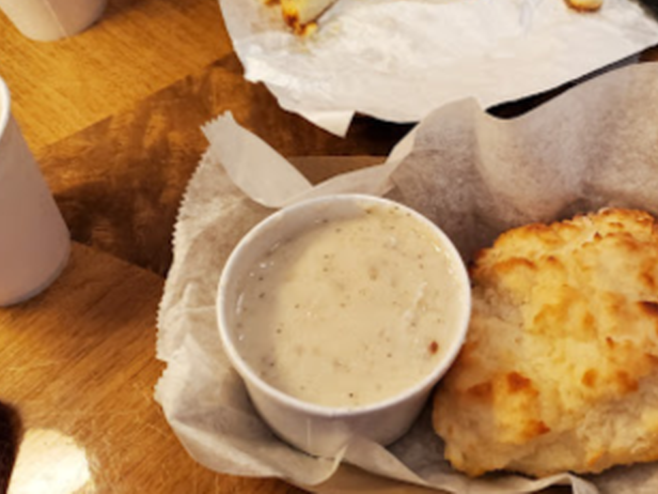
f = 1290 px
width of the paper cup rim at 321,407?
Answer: About 8.6 centimeters.
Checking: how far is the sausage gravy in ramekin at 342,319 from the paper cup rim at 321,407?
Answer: About 3.8 centimeters.
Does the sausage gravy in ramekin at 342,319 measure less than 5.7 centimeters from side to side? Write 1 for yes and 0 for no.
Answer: 0
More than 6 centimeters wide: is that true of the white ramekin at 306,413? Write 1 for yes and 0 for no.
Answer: 1
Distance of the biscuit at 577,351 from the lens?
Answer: About 46.3 centimeters.
